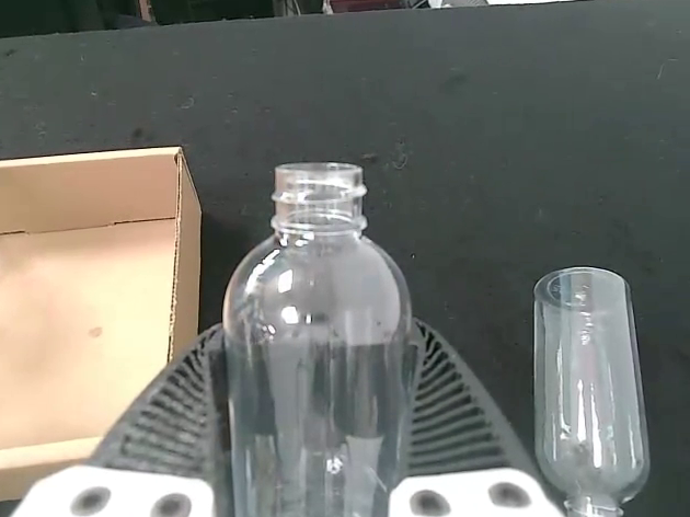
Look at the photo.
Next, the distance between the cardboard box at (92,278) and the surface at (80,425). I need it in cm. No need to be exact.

Straight line: 8cm.

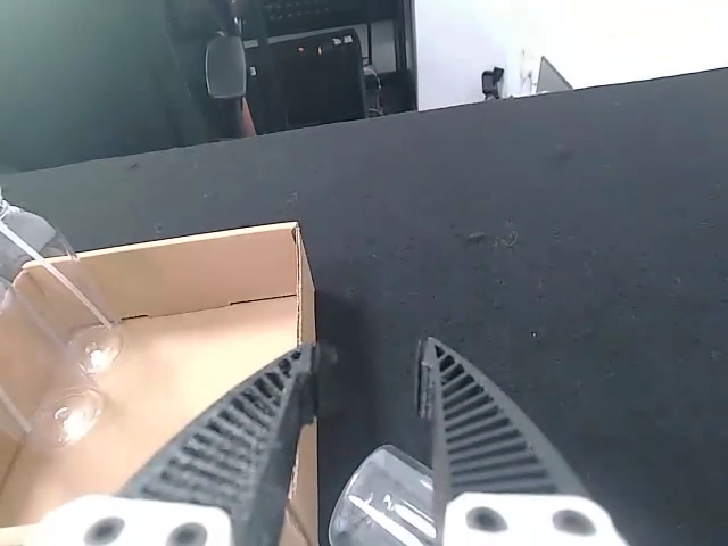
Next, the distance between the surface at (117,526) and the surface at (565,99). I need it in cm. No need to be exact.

Straight line: 44cm.

